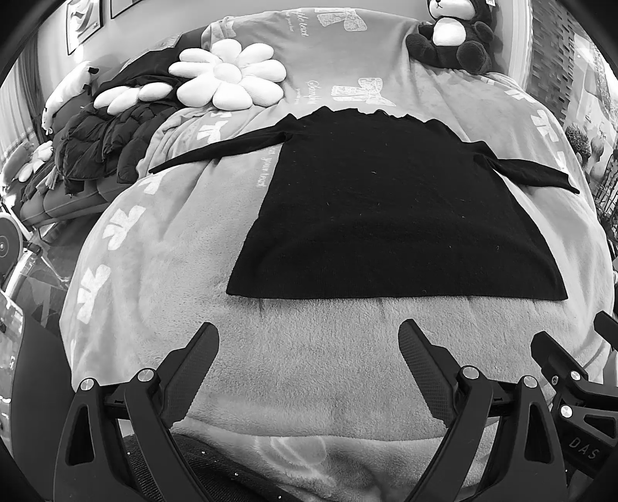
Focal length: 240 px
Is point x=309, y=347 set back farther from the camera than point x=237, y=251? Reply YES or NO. NO
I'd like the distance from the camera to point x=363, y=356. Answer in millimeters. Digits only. 173
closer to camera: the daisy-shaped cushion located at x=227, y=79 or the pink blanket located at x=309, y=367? pink blanket
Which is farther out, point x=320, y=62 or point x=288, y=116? point x=320, y=62
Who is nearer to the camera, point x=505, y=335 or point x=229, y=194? point x=505, y=335
